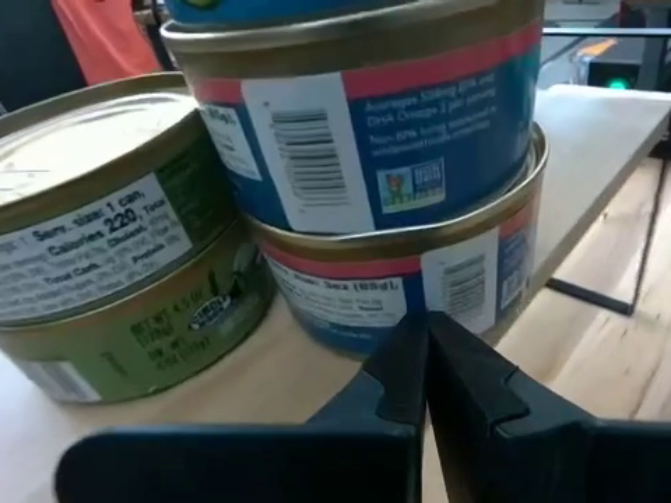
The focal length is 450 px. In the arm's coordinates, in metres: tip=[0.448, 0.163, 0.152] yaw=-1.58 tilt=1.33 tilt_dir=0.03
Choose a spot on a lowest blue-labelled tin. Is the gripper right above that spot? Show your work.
Lowest blue-labelled tin: at (413, 285)
Where the gripper would land: (428, 334)
Offset right in the picture ≈ -0.002 m
Offset up in the picture ≈ 0.003 m
Picture right, in the arm's axes = (cos(yaw), sin(yaw)) = (cos(-1.58), sin(-1.58)) = (-0.009, -1.000)
Picture up, in the arm's axes = (-sin(yaw), cos(yaw)) = (1.000, -0.009)
Move = offset right · picture right + offset up · picture up = -0.002 · (-0.009, -1.000) + 0.003 · (1.000, -0.009) = (0.003, 0.002) m
New position = tip + move = (0.448, 0.163) + (0.003, 0.002) = (0.451, 0.165) m
Length of the move = √(0.003² + 0.002²) = 0.004 m
Lined up (within 0.02 m)? 0.004 < 0.02, so yes
